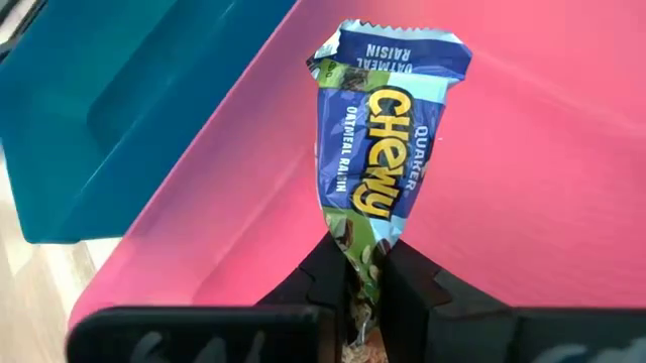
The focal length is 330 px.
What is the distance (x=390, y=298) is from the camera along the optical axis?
79mm

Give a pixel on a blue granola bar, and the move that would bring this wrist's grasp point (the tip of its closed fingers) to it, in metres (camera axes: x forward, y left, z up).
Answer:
[375, 161], offset (-0.032, -0.001, 0.024)

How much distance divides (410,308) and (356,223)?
0.023m

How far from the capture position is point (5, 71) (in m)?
0.260

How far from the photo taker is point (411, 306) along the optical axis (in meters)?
0.066

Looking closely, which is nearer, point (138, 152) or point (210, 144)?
point (210, 144)

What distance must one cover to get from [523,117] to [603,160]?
0.037 m

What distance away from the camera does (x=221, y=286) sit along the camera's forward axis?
20.4 cm

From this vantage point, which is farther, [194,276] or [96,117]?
[96,117]

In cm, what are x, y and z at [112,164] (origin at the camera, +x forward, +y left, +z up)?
(17.9, 11.8, 1.0)

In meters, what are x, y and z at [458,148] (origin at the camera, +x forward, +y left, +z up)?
(0.164, -0.067, 0.018)

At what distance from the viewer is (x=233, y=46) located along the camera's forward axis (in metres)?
0.170

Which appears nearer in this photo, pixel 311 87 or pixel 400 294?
pixel 400 294

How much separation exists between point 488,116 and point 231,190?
0.139 meters

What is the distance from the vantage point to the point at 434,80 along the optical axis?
0.074 meters

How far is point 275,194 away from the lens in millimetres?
202

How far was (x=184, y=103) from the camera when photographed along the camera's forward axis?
0.177 meters

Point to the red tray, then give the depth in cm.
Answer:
(546, 182), 14.5 cm

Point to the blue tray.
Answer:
(131,111)

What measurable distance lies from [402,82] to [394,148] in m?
0.015
